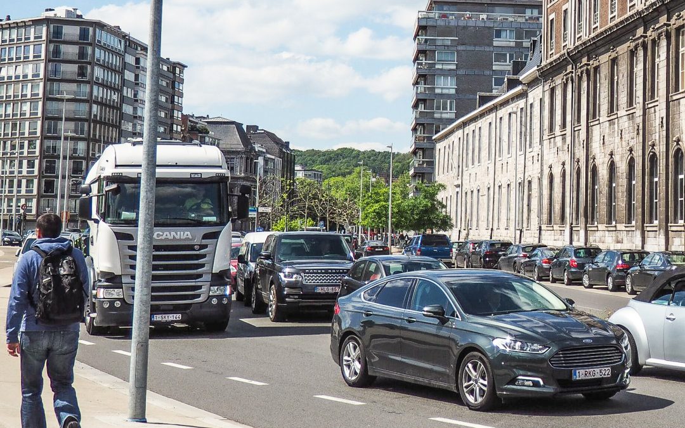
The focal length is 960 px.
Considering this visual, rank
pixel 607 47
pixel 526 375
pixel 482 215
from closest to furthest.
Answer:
pixel 526 375 → pixel 607 47 → pixel 482 215

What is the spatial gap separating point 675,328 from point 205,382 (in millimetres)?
5927

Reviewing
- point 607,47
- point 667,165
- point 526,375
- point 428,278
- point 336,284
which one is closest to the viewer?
point 526,375

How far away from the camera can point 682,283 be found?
39.8 ft

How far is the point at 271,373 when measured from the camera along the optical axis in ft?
42.8

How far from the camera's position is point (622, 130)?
4956 centimetres

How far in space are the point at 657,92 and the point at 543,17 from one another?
20.3m

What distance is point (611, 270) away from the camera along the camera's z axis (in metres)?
35.6

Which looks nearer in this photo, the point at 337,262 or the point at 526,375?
the point at 526,375

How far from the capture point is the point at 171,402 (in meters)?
10.4

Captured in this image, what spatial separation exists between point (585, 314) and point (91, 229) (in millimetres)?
10709

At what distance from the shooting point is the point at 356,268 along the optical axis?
1859 cm

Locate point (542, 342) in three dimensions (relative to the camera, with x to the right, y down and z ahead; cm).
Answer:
(202, 129, 967)

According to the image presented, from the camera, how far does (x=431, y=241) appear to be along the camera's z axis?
53062 mm

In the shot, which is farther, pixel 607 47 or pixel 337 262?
pixel 607 47

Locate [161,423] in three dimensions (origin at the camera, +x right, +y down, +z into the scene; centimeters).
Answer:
(-163, 189, 866)

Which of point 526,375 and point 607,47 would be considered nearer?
point 526,375

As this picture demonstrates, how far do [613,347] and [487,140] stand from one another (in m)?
68.9

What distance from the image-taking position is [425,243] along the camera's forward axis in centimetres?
5278

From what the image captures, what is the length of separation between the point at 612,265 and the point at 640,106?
13.8 metres

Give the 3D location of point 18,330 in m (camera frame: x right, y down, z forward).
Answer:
(-2.53, 0.91, 7.51)

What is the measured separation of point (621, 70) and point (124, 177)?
3780 cm

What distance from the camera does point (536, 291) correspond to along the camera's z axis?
11.2 metres
